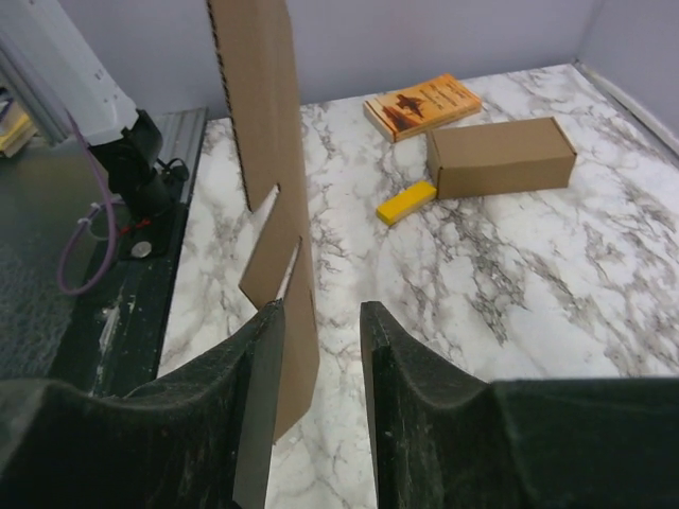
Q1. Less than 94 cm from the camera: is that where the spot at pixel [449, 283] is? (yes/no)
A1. yes

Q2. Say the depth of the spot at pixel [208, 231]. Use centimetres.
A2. About 60 cm from the camera.

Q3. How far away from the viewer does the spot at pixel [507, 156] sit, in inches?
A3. Approximately 22 in.

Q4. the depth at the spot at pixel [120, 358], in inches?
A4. Its depth is about 19 in.

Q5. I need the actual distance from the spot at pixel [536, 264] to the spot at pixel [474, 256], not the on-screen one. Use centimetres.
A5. The distance is about 7 cm.

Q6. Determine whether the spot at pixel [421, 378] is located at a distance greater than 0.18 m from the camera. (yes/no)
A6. no

